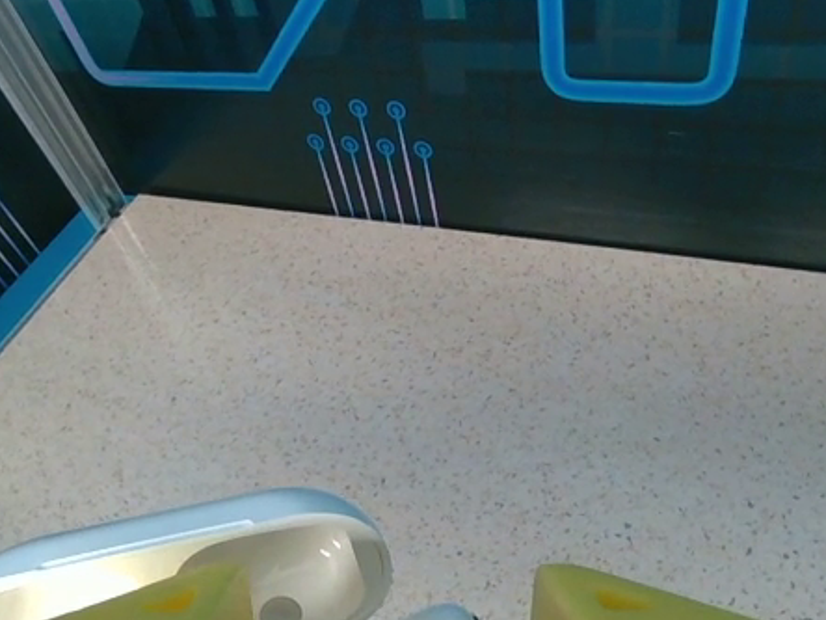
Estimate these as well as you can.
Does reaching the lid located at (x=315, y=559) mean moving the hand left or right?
With respect to the fingers, the lid located at (x=315, y=559) is located on the left.
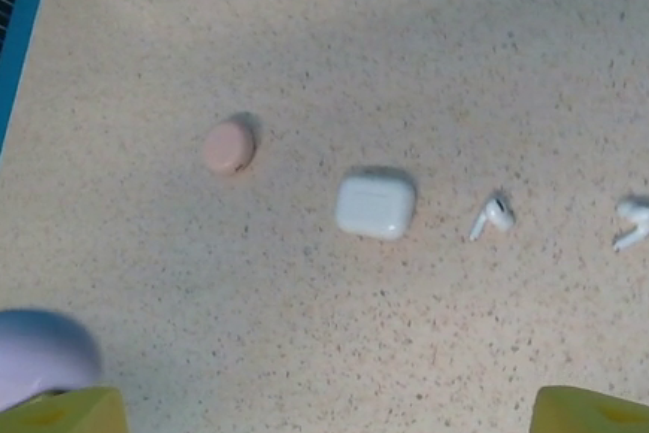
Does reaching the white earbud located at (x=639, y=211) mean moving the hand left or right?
With respect to the fingers, the white earbud located at (x=639, y=211) is located on the right.
